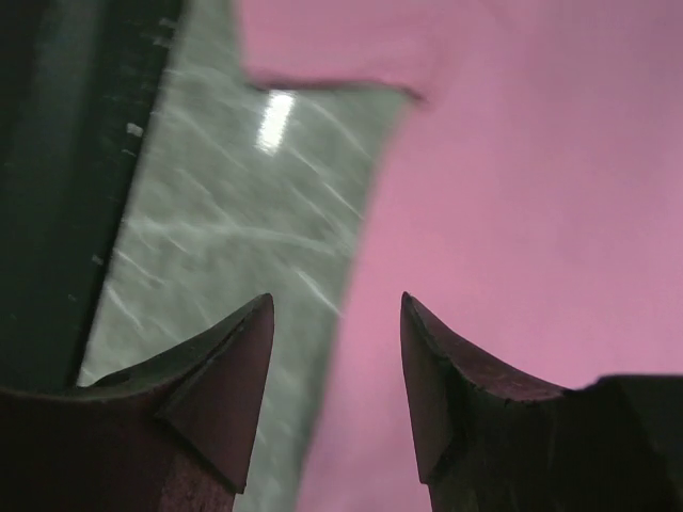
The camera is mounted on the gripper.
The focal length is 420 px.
Give me the range from the camera to point (x=488, y=345).
Options: 51.5 cm | 25.1 cm | 12.2 cm | 6.0 cm
-> 25.1 cm
What is the depth value of point (x=337, y=422)?
Options: 13.7 cm | 25.3 cm | 46.6 cm
-> 25.3 cm
From this vantage point, how far off is point (x=502, y=370)?
Options: 8.3 cm | 5.5 cm
-> 8.3 cm
Is point (x=303, y=256) further back in the scene than point (x=465, y=350)?
Options: Yes | No
-> Yes
Depth comparison between point (x=233, y=225) and point (x=242, y=435): which is farther?
Options: point (x=242, y=435) | point (x=233, y=225)
-> point (x=233, y=225)
Report the point-to-point distance between point (x=233, y=225) and point (x=502, y=370).
Options: 9.4 cm | 19.5 cm
-> 19.5 cm
